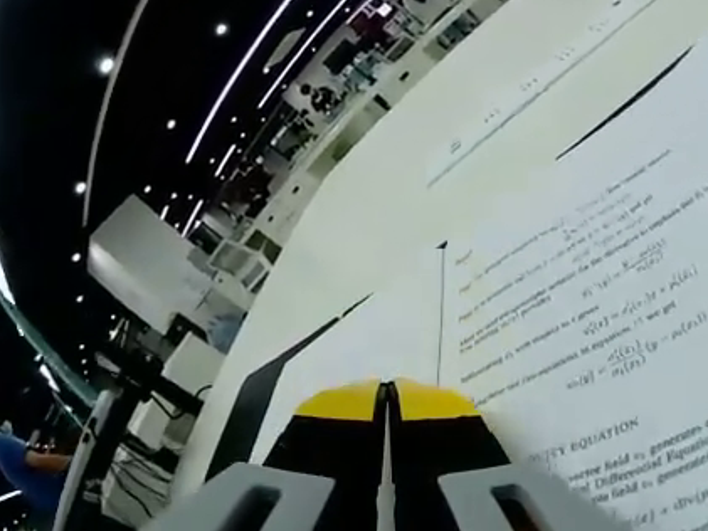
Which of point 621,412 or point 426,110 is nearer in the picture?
point 621,412

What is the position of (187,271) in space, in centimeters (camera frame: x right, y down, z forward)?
(-211.3, 11.3, 417.1)

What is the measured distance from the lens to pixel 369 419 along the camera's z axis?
0.276ft

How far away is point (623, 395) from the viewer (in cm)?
6.9

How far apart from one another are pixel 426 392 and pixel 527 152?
0.572ft

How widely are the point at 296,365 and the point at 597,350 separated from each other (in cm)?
24.8

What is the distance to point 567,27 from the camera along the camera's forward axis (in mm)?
254

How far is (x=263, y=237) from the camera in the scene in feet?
10.40

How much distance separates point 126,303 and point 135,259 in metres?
0.68

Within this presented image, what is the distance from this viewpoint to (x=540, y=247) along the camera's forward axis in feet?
0.44

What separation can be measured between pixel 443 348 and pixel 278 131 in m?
5.55

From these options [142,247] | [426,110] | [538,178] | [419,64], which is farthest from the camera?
[142,247]

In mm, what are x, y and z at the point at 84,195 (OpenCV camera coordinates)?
(-3174, -707, 3227)

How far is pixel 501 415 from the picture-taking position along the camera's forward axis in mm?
101

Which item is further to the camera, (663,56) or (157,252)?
(157,252)

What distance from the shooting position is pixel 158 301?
12.589 ft

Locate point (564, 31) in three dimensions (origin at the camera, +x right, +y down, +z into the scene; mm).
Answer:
(213, -236, 257)

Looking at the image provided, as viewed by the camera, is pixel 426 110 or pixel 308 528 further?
pixel 426 110

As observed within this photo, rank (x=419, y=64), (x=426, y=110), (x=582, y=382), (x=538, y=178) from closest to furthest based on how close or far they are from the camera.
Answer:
(x=582, y=382)
(x=538, y=178)
(x=426, y=110)
(x=419, y=64)

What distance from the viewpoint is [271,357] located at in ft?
1.21

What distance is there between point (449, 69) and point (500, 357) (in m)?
0.64

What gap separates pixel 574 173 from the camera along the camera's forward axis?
13.9 cm

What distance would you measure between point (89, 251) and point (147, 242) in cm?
88.3
